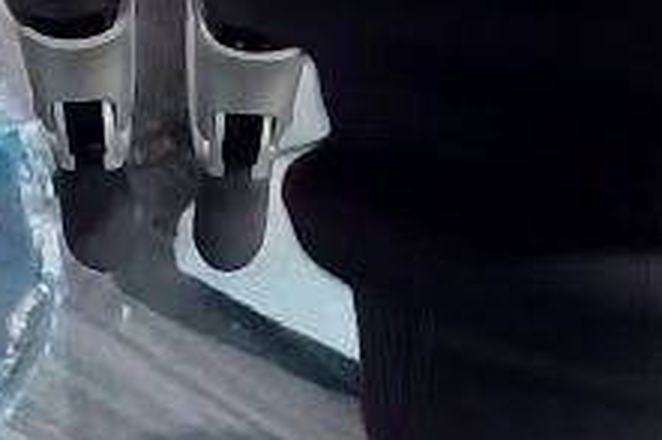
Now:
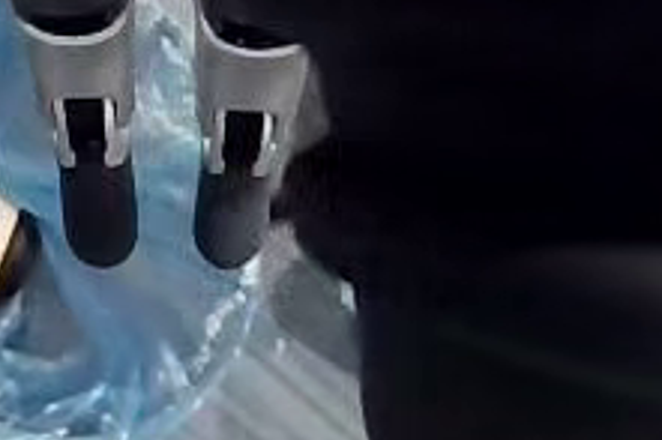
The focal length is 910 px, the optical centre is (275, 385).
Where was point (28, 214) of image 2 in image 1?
out of view
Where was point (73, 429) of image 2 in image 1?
out of view
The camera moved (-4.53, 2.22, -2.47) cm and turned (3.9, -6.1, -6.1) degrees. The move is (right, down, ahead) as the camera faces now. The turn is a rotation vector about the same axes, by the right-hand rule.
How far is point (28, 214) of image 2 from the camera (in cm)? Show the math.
In image 1: out of view, so can't triangulate
Depth ≈ 59.9 cm
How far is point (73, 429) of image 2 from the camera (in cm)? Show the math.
In image 1: out of view, so can't triangulate
Depth ≈ 44.8 cm
